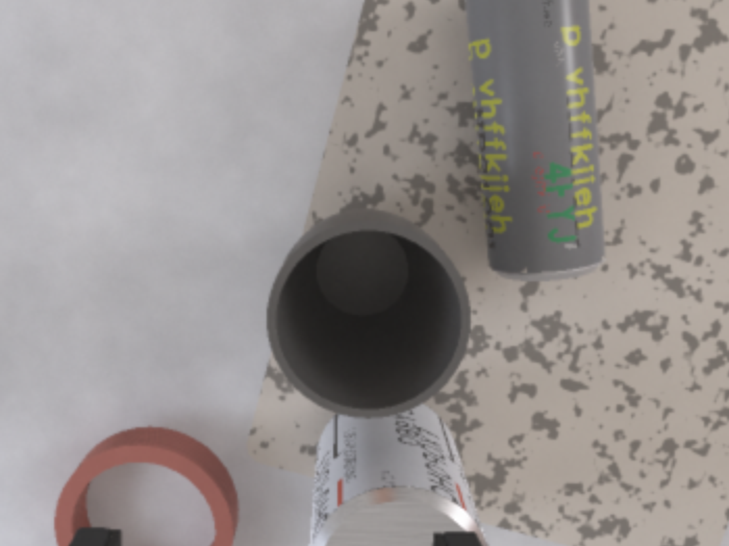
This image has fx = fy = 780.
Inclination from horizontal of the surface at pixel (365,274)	0 degrees
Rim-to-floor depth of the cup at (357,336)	9.6 cm
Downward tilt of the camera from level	78 degrees
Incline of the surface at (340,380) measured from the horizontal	88 degrees
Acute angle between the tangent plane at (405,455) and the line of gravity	0 degrees
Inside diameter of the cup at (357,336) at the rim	7.2 cm
